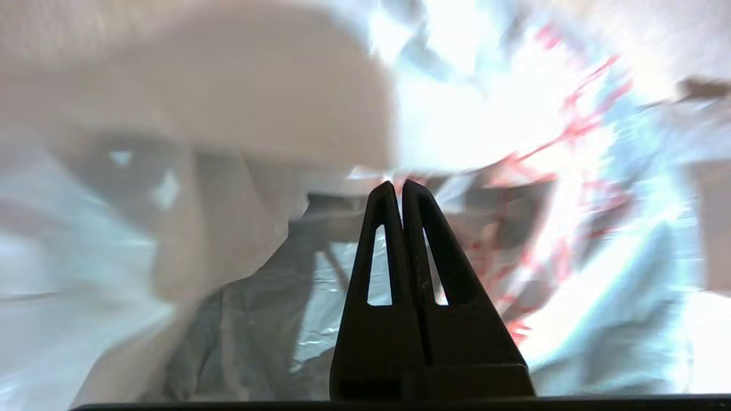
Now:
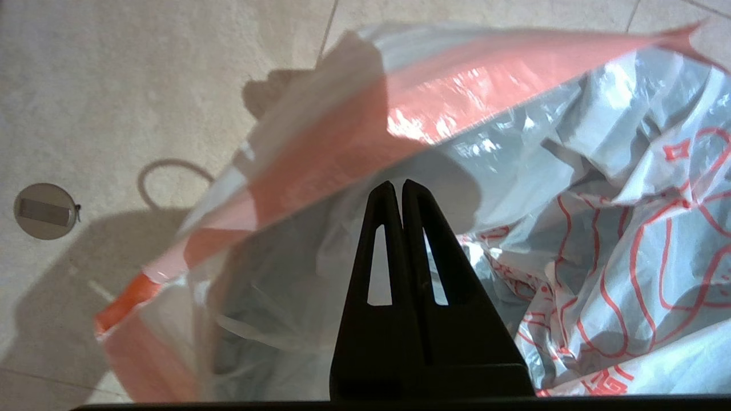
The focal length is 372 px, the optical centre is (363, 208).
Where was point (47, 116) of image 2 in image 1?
out of view
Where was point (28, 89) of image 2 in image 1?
out of view
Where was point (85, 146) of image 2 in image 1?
out of view
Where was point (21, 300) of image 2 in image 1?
out of view
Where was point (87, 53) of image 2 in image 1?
out of view
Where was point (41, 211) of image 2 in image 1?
out of view
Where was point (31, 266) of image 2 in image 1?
out of view
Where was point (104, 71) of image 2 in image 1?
out of view
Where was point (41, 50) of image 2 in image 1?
out of view
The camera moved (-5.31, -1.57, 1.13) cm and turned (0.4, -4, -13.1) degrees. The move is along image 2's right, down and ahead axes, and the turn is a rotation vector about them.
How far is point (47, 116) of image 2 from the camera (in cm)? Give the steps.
Same point in image 1: out of view, so can't triangulate
Estimated depth ≈ 38.5 cm
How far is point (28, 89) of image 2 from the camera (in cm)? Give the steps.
Same point in image 1: out of view, so can't triangulate
Estimated depth ≈ 38.1 cm
